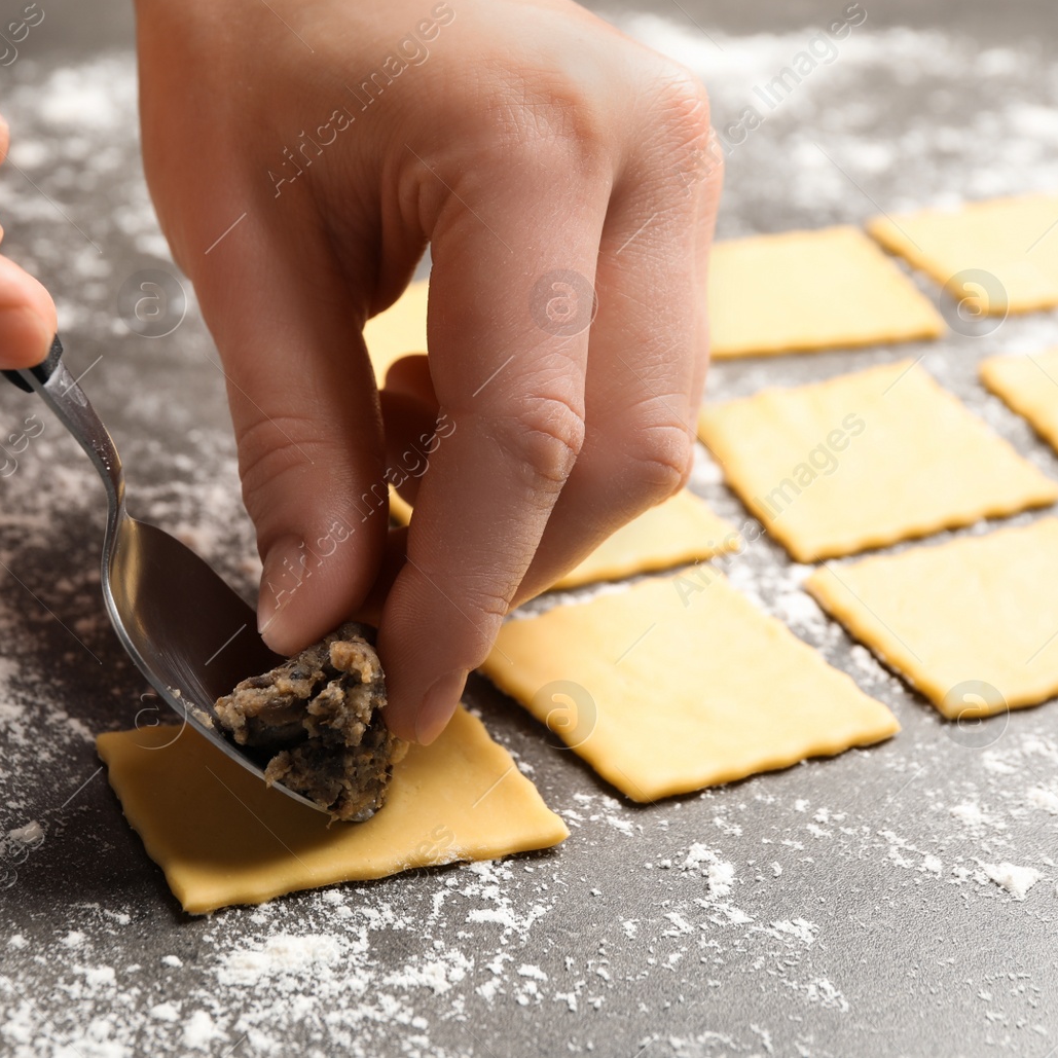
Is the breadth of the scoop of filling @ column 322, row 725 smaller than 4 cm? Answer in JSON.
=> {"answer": true}
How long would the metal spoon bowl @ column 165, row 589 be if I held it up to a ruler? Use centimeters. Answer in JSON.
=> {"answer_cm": 7.4}
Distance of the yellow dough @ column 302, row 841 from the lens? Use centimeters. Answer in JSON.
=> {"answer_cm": 24.9}
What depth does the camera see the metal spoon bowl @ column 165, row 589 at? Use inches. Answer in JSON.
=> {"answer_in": 10.2}
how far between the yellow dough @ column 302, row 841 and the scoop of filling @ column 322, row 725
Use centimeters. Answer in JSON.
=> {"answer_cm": 1.9}
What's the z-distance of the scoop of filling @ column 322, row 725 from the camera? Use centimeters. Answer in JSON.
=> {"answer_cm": 24.2}
